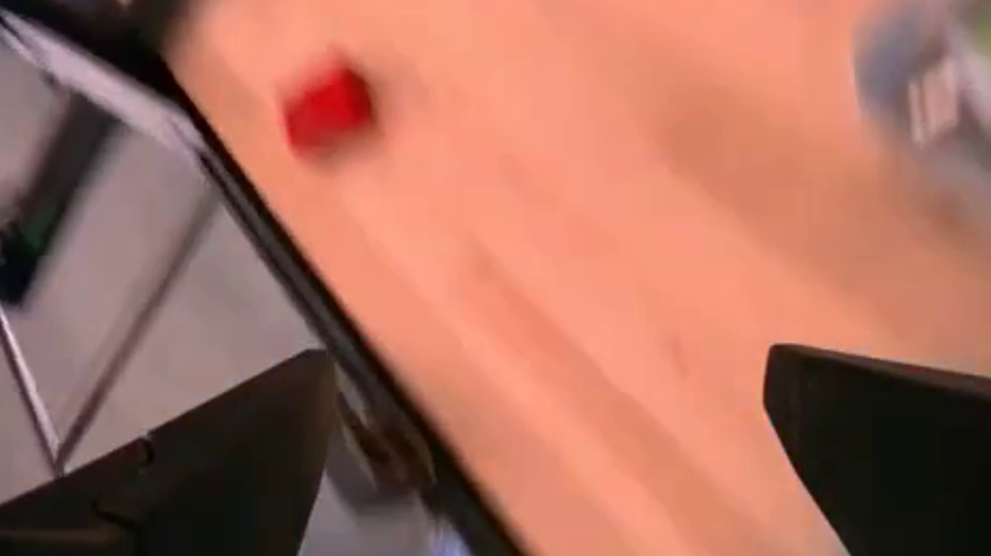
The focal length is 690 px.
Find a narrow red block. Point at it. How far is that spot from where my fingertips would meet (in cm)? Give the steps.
Where the fingertips would meet: at (560, 379), depth ≈ 10.9 cm
Narrow red block: at (329, 113), depth ≈ 42.6 cm
Ahead = object depth − fingertip depth = 42.6 − 10.9 = 31.7 cm
Right of the fingertips ≈ -11.2 cm
Down from the fingertips ≈ -11.0 cm
Distance = √(ahead² + right² + down²) = √(31.7² + (-11.2)² + (-11.0)²) = 35.4 cm
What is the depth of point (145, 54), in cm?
58.1
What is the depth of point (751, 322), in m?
0.296
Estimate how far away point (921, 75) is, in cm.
26.8
